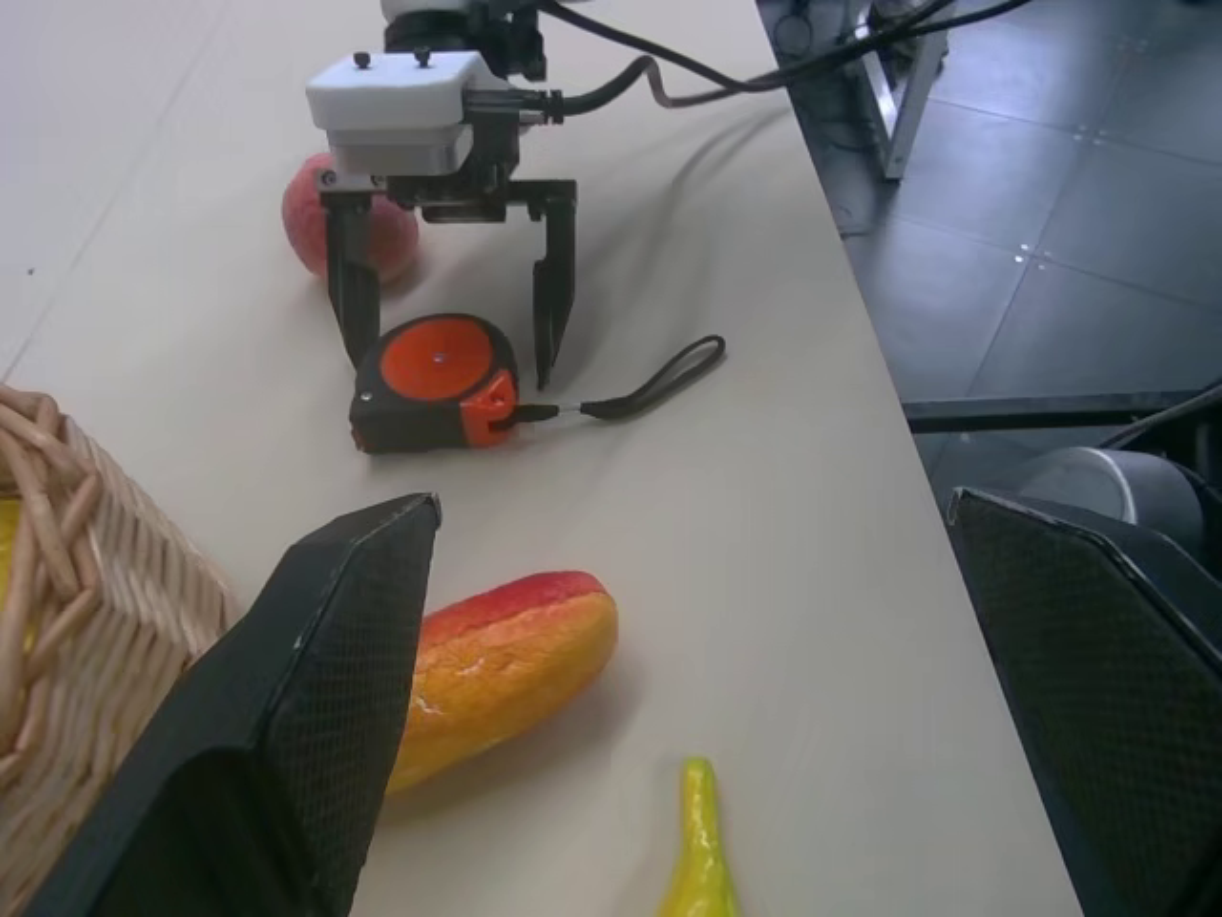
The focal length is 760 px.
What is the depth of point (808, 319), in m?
0.34
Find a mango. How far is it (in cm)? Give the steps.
Location: (516, 650)
Endpoints: (456, 604), (518, 733)
Span in pixels = √((518 − 456)² + (733 − 604)²) = 143 px
True span ≈ 4.0 cm
Depth = focal length × true span / span in pixels = 760 × 4.0 / 143 = 21.3 cm
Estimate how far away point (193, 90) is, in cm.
51.4
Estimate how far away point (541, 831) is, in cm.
21.7
